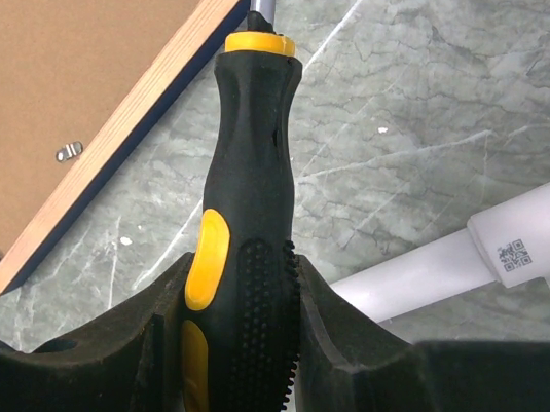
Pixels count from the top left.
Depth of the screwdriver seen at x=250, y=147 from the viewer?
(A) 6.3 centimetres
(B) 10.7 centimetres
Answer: (B) 10.7 centimetres
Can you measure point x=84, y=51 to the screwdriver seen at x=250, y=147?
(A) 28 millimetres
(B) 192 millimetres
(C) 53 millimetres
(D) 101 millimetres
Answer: (B) 192 millimetres
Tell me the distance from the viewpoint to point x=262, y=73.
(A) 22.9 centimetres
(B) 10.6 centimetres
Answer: (B) 10.6 centimetres
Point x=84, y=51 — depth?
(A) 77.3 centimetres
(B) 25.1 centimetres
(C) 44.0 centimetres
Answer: (B) 25.1 centimetres
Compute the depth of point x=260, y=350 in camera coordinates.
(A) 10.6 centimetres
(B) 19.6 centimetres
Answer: (A) 10.6 centimetres
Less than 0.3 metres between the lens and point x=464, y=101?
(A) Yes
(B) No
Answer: (A) Yes
